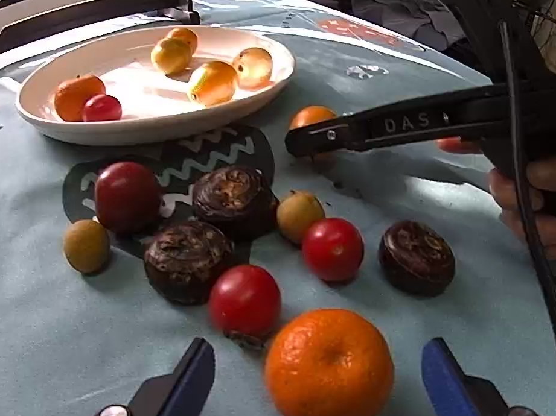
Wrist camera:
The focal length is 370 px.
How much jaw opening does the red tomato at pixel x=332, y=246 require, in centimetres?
Roughly 2.9 centimetres.
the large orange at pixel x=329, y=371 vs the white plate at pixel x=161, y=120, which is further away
The white plate, by depth.
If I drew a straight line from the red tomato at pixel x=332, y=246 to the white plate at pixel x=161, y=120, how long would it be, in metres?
Approximately 0.132 metres.
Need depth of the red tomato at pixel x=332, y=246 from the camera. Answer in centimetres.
16.7 centimetres.
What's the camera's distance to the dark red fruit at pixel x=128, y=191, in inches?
The dark red fruit at pixel x=128, y=191 sits about 6.6 inches away.
